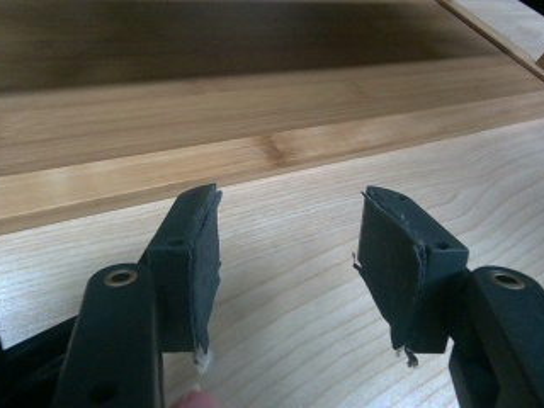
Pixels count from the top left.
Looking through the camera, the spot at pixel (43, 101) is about 0.177m away.
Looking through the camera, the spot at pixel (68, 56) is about 0.201m away.
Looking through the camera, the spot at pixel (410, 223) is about 0.085m away.
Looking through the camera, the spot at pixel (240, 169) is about 0.175m away.
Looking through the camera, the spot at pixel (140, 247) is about 0.146m away.
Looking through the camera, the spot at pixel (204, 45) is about 0.242m away.
